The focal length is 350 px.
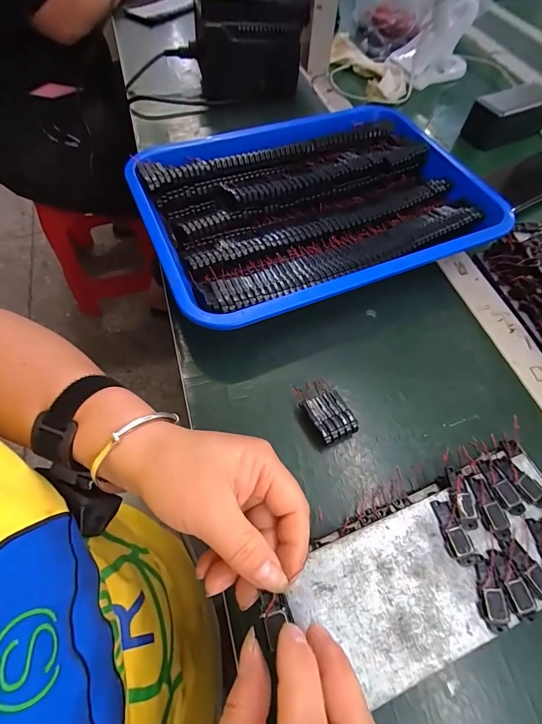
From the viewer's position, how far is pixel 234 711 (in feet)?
0.516

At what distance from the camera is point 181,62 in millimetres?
581

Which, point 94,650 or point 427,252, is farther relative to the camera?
point 427,252

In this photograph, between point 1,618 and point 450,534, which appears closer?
point 1,618

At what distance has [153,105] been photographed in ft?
1.732

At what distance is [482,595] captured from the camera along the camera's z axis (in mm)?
212

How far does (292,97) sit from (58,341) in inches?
20.94

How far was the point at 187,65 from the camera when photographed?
58.5 cm

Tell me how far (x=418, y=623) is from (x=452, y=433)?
5.66 inches

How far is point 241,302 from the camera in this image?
311 millimetres

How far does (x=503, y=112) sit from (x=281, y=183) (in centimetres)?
37.3

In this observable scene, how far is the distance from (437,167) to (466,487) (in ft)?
1.202

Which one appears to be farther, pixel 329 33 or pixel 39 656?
pixel 329 33

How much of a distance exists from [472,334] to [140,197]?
1.205ft

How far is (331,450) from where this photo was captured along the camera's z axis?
0.920 ft

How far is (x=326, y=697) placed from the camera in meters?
0.155

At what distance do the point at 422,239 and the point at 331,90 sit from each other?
384mm

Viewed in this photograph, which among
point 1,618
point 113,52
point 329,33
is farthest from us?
point 113,52

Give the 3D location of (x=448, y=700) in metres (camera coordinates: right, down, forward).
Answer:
(0.106, 0.202, 0.210)

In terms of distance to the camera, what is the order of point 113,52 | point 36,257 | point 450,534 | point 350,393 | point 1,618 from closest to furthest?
point 1,618, point 450,534, point 350,393, point 113,52, point 36,257

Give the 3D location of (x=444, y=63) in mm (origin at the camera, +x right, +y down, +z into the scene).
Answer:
(302, -519, 611)

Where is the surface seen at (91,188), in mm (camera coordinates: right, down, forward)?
(-426, -411, 835)

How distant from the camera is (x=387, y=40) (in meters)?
0.644
